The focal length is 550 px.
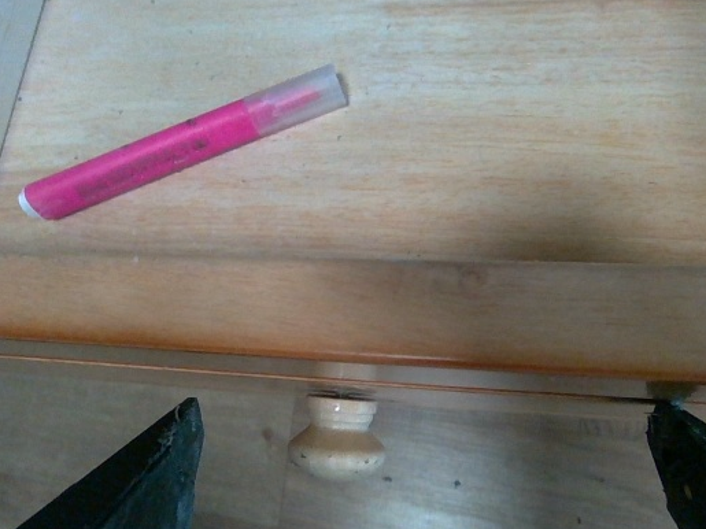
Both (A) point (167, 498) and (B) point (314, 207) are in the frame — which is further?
(B) point (314, 207)

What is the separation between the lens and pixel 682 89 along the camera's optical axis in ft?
0.592

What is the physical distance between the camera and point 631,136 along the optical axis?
17.9 cm

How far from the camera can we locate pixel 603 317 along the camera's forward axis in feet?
0.242

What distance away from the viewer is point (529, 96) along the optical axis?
19.1 centimetres

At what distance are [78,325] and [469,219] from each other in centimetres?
12.7

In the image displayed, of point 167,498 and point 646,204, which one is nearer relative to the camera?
point 167,498

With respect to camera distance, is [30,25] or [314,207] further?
[30,25]

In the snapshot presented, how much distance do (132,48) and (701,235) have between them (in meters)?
0.228

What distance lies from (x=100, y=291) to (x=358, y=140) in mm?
130

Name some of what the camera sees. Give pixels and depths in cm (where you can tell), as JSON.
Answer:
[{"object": "open drawer", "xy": [372, 321], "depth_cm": 7.6}, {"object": "knob", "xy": [336, 439]}]

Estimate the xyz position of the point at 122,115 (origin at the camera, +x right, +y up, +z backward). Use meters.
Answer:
(-0.093, 0.060, -0.226)

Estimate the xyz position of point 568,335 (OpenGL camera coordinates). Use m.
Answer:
(0.030, -0.010, -0.074)

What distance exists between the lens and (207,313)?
3.28 inches

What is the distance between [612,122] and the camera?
182 millimetres

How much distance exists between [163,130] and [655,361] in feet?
0.585

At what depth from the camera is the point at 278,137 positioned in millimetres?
205

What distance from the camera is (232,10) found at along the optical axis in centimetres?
23.0
